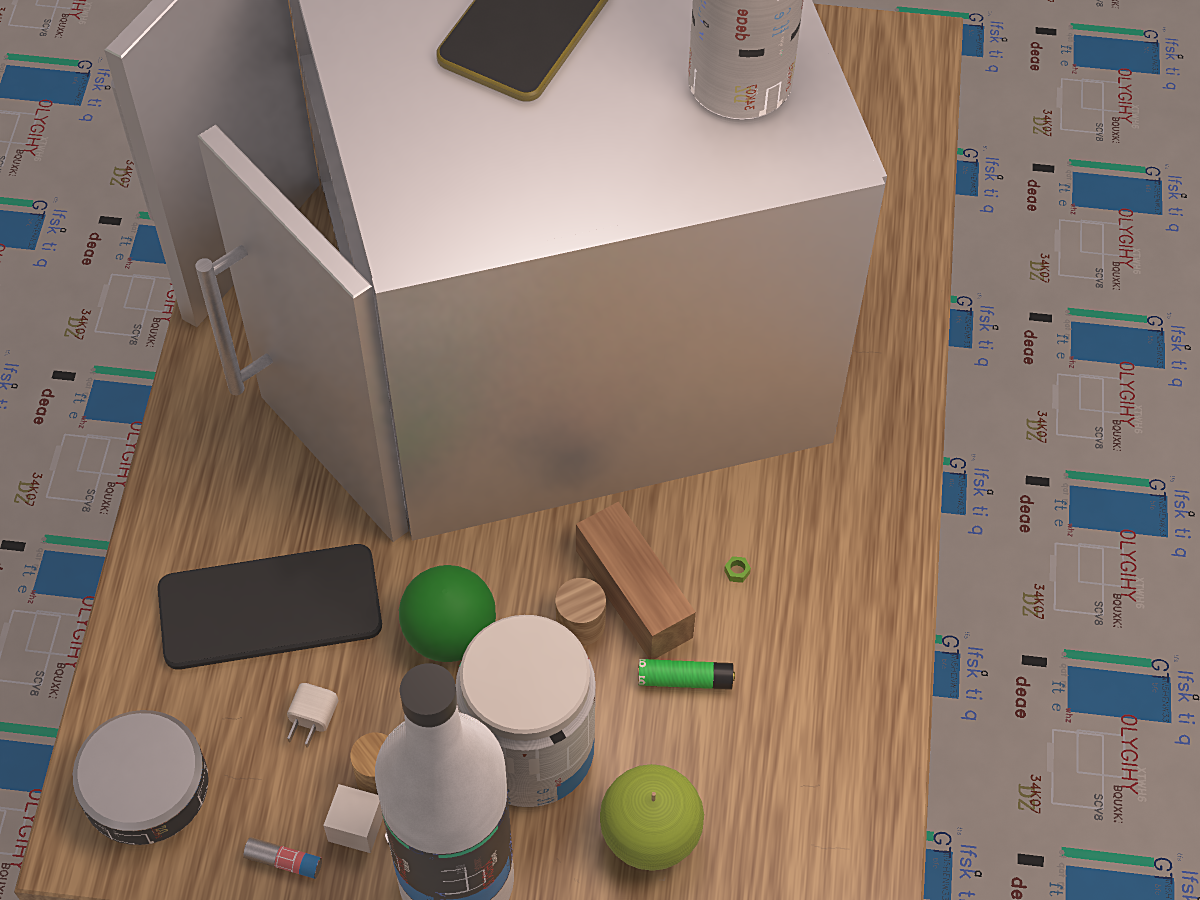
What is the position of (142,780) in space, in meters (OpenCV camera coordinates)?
(-0.300, 0.217, 1.383)

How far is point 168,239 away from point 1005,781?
1205 millimetres

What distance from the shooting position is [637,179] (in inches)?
50.91

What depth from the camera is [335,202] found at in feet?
5.427

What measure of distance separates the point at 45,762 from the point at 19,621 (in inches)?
7.02

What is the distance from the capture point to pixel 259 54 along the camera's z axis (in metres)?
1.492

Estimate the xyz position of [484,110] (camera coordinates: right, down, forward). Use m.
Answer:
(-0.072, -0.213, 1.320)

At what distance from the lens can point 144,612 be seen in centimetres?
148.4

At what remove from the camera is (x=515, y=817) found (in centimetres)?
140.9

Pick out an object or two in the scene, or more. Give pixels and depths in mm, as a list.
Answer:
- battery (686, 674): 1444 mm
- block (635, 581): 1454 mm

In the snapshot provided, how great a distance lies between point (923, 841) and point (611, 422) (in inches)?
13.81

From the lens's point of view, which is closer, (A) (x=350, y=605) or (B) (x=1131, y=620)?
(A) (x=350, y=605)

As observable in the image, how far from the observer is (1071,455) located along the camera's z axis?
8.240ft

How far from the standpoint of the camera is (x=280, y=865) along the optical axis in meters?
1.380

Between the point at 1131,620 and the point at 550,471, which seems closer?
the point at 550,471

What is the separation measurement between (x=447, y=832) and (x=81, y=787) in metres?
0.304

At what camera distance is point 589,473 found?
150.0 cm
